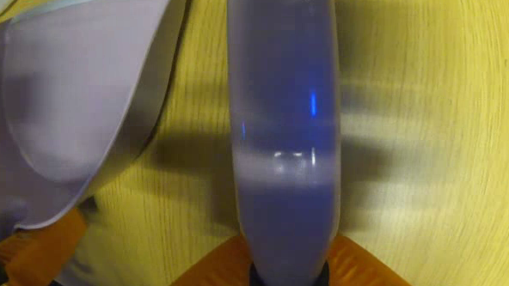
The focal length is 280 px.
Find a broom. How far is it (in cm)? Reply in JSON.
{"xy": [284, 93], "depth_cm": 8.1}
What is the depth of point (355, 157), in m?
0.131
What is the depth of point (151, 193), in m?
0.150
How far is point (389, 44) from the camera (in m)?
0.120
